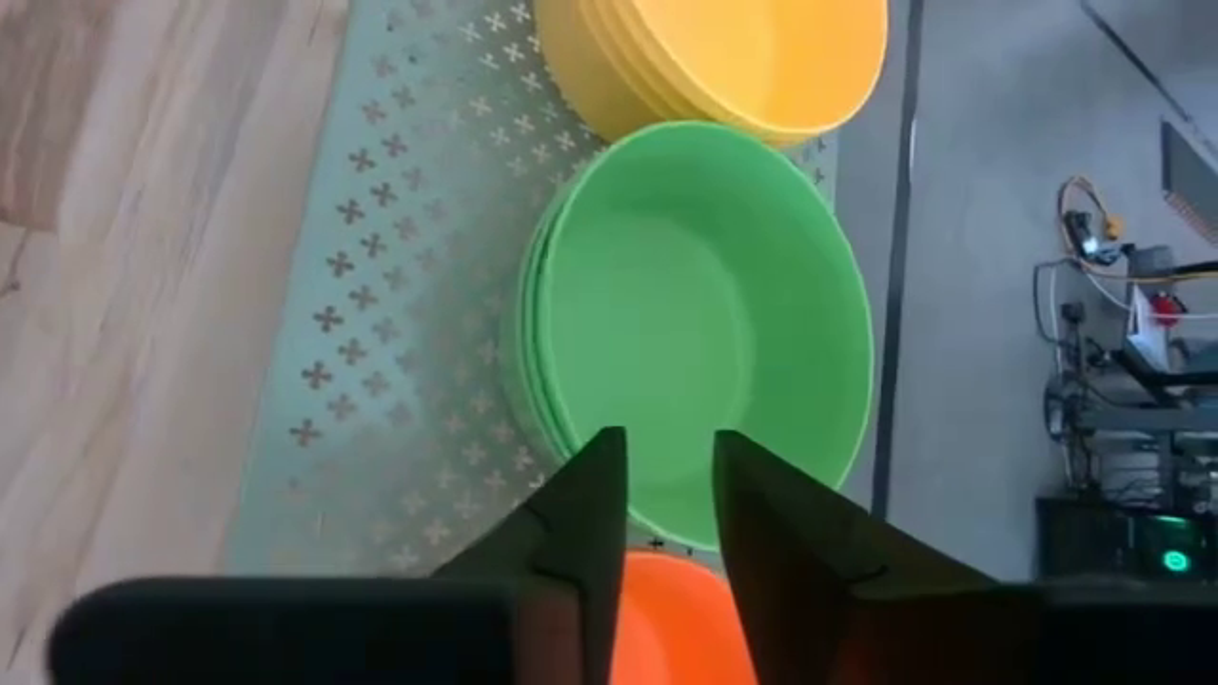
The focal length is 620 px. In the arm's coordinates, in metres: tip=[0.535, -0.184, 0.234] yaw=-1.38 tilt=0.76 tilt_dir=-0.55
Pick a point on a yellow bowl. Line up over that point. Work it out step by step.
Yellow bowl: at (771, 63)
Going straight down, the gripper lands at: (480, 451)
Error right in the image ~ 0.093 m
Error up in the image ~ 0.145 m
Image right, in the arm's axes = (cos(yaw), sin(yaw)) = (cos(-1.38), sin(-1.38)) = (0.190, -0.982)
Image up, in the arm's axes = (-sin(yaw), cos(yaw)) = (0.982, 0.190)
Move = error right * image right + error up * image up = 0.093 * (0.190, -0.982) + 0.145 * (0.982, 0.190) = (0.160, -0.064) m
Target = tip + move = (0.535, -0.184) + (0.160, -0.064) = (0.695, -0.248) m
Length of the move = sqrt(0.160**2 + (-0.064)**2) = 0.172 m
Lined up before moving (within 0.02 m)? 0.172 >= 0.02, so no
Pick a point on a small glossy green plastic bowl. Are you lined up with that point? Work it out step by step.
Small glossy green plastic bowl: at (705, 316)
Going straight down, the gripper lands at: (480, 451)
Error right in the image ~ 0.073 m
Error up in the image ~ 0.048 m
Image right, in the arm's axes = (cos(yaw), sin(yaw)) = (cos(-1.38), sin(-1.38)) = (0.190, -0.982)
Image up, in the arm's axes = (-sin(yaw), cos(yaw)) = (0.982, 0.190)
Move = error right * image right + error up * image up = 0.073 * (0.190, -0.982) + 0.048 * (0.982, 0.190) = (0.061, -0.063) m
Target = tip + move = (0.535, -0.184) + (0.061, -0.063) = (0.596, -0.247) m
Length of the move = sqrt(0.061**2 + (-0.063)**2) = 0.088 m
Lined up (within 0.02 m)? 0.088 >= 0.02, so no
